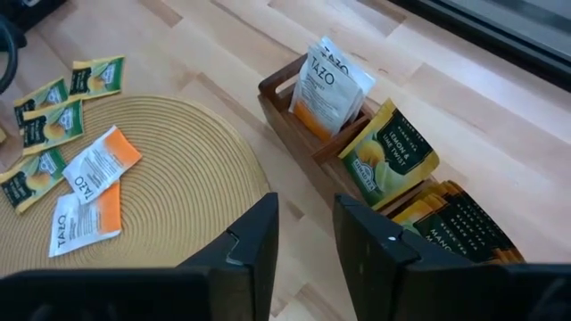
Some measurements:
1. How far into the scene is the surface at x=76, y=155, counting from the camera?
35.3 centimeters.
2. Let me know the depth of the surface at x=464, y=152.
28.6 centimeters.
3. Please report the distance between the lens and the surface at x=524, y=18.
31.8 centimeters.
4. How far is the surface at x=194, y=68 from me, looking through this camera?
37.6 centimeters.
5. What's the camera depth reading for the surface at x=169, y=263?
28.8 centimeters.
